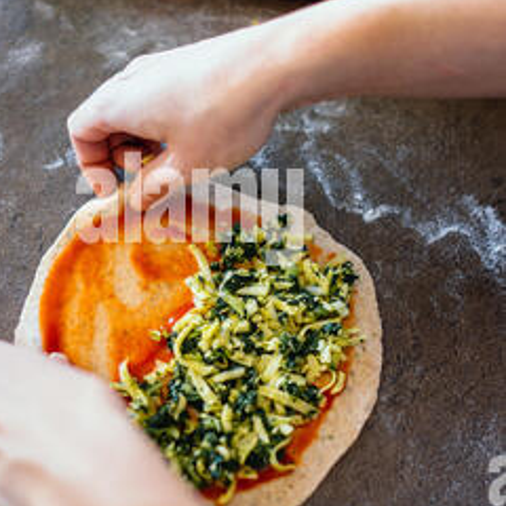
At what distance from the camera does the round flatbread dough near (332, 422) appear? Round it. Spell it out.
Seventy-nine centimetres.

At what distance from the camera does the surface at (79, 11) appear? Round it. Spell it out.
Ninety-seven centimetres.

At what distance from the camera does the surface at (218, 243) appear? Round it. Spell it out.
Eighty-four centimetres.

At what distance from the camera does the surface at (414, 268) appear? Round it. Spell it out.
Eighty-five centimetres.

